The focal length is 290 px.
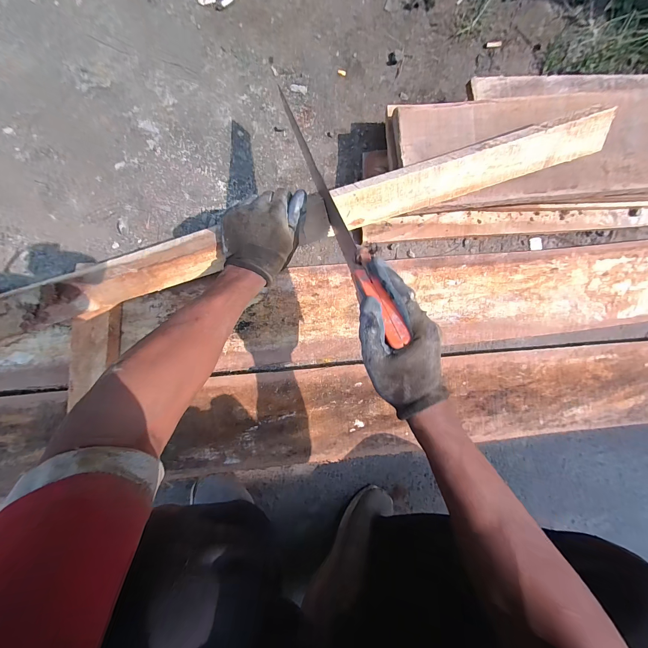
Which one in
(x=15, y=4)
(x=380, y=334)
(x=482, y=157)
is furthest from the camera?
(x=15, y=4)

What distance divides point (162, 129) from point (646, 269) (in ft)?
3.30

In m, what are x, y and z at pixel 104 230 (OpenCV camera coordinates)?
(-0.405, -0.172, 0.536)

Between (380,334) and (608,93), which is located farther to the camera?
(608,93)

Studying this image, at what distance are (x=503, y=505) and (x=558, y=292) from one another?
0.51 metres

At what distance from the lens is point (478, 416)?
590 millimetres

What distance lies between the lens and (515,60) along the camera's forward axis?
575mm

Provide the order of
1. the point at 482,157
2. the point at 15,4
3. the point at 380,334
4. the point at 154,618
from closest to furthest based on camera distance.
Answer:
the point at 154,618
the point at 380,334
the point at 482,157
the point at 15,4

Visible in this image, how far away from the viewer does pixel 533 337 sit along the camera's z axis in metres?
0.61

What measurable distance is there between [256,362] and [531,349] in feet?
1.88

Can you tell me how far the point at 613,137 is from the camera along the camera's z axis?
19.36 inches

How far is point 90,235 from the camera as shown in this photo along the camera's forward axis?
0.54 meters

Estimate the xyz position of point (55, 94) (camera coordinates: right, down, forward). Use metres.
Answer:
(-0.461, -0.395, 0.501)

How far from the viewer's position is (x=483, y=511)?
261mm

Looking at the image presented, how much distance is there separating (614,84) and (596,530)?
89.6 centimetres

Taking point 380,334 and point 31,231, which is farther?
point 31,231

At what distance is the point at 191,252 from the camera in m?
0.42

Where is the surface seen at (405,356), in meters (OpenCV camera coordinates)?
(0.079, 0.031, 0.279)

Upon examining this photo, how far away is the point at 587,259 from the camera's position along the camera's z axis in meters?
0.60

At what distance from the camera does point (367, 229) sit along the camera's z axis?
567mm

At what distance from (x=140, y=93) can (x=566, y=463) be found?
112.4 cm

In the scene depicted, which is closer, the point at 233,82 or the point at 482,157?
the point at 482,157

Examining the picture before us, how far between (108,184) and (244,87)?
30.5 cm
